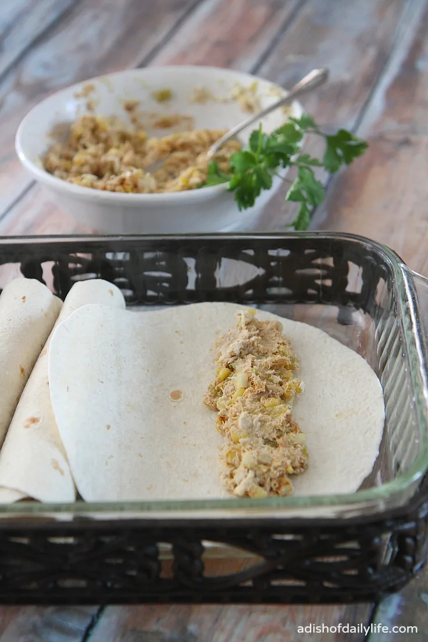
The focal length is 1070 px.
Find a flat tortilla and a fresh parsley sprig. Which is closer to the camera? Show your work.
Flat tortilla: at (169, 416), depth ≈ 62.9 cm
Fresh parsley sprig: at (283, 156), depth ≈ 75.0 cm
Compare the depths: 62.9 < 75.0
Closer to the camera: flat tortilla
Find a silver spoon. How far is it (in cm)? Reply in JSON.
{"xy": [290, 97], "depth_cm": 82.9}
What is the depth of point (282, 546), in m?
0.533
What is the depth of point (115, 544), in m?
0.530
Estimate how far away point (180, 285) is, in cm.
69.4
